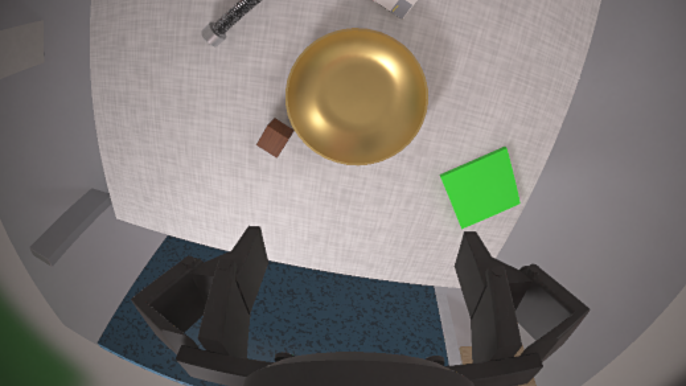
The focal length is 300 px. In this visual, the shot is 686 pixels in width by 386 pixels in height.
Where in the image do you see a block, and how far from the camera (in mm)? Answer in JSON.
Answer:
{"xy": [275, 138], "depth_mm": 364}

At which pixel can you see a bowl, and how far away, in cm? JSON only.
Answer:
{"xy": [356, 97], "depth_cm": 35.7}

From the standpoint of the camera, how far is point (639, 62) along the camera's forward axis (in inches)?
35.81

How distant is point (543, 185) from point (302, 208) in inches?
56.94

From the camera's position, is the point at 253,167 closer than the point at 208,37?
No

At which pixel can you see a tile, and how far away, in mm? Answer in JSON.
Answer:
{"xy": [481, 188], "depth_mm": 404}

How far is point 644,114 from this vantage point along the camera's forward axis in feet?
3.422

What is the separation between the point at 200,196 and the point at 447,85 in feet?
1.345

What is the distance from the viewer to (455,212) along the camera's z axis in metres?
0.429

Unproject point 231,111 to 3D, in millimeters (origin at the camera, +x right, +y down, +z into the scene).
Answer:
(-153, -110, 382)

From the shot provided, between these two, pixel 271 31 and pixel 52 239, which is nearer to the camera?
pixel 271 31

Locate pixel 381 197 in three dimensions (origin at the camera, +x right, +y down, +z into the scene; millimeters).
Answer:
(56, 7, 435)

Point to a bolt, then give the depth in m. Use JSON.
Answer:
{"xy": [238, 11], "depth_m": 0.292}

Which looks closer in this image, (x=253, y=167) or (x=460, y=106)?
(x=460, y=106)

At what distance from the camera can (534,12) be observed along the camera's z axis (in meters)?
0.274

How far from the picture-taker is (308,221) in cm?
46.8

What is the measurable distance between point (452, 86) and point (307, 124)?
189mm

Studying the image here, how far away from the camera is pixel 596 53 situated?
95.2 cm

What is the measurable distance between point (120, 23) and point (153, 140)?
0.649ft

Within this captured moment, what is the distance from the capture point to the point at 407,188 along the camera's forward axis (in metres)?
0.423

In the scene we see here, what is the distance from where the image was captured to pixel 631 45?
2.880 feet
